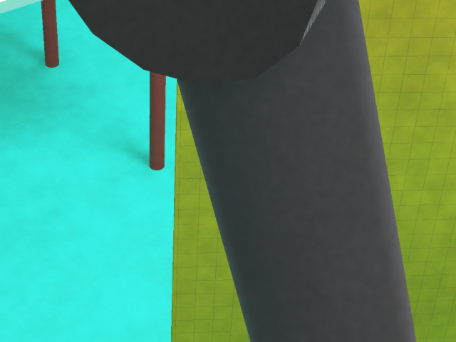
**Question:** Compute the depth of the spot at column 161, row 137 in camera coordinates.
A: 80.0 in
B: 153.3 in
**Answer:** A

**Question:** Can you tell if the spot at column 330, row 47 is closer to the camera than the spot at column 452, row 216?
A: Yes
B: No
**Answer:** A

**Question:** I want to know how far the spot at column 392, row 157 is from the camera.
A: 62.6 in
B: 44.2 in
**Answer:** B

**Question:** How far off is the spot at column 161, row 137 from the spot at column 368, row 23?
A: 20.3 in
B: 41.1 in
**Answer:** B

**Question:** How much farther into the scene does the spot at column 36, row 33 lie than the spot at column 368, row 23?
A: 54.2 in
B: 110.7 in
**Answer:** A

